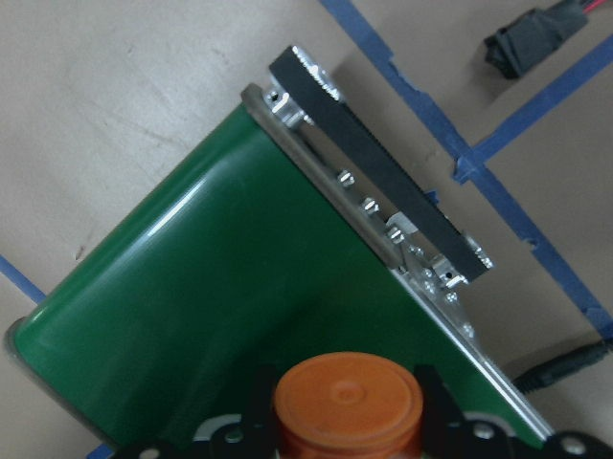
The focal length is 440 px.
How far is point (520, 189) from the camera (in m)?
0.215
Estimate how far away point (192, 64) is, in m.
0.213
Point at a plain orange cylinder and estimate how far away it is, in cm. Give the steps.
Location: (346, 405)
Endpoints: (275, 405), (421, 405)
Size in pixels = 421 - 275 = 146 px
True size ≈ 4.4 cm
Depth = focal length · true size / size in pixels = 440 · 4.4 / 146 = 13.3 cm
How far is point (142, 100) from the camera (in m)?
0.221
